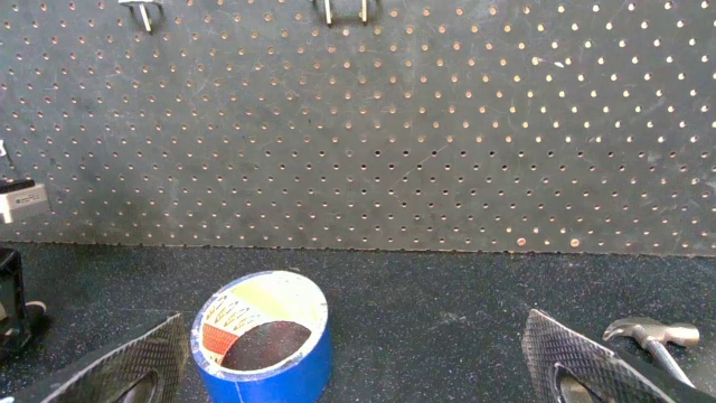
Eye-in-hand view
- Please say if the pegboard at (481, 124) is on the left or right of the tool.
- right
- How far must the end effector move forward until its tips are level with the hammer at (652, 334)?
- 4.6 inches
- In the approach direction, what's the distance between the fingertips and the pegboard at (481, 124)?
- 9.3 inches
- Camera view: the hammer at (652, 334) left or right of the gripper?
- right
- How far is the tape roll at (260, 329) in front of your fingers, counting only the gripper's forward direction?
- 5.4 inches
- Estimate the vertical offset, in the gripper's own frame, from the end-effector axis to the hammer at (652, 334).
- down: 5.1 inches
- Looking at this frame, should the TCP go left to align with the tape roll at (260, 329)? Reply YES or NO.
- YES
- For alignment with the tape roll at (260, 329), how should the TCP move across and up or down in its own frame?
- left: 3.2 inches, down: 6.1 inches
